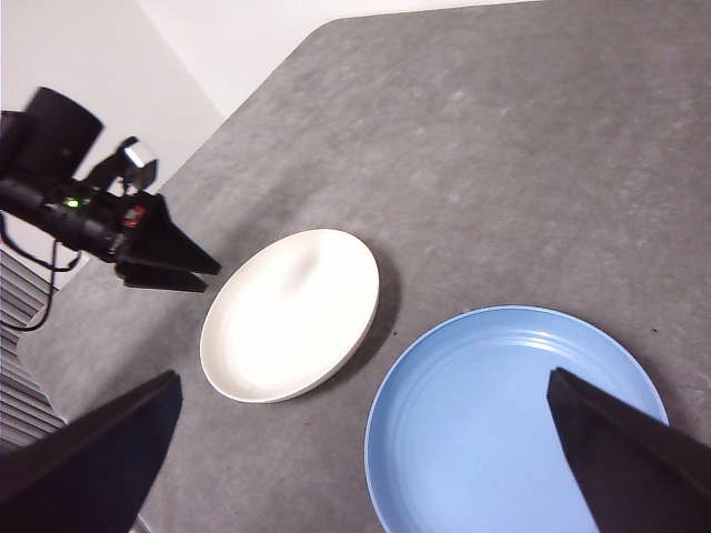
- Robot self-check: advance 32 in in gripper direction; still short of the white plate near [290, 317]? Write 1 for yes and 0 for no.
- 0
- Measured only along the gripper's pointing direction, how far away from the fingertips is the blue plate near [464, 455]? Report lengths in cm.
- About 17.8 cm along the axis.
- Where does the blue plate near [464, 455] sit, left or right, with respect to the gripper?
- My answer: right.
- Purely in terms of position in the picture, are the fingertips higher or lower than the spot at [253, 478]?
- The fingertips are higher in the picture.
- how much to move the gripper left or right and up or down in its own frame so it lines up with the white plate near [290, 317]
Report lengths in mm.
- It's 76 mm to the left and 163 mm down in the gripper's frame.
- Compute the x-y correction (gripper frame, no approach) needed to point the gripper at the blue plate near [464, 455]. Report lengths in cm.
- Aligning the claw with the blue plate near [464, 455] in the gripper's frame takes 7.1 cm to the right and 18.3 cm down.
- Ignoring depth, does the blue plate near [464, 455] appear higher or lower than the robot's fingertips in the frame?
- The blue plate near [464, 455] is lower in the frame.
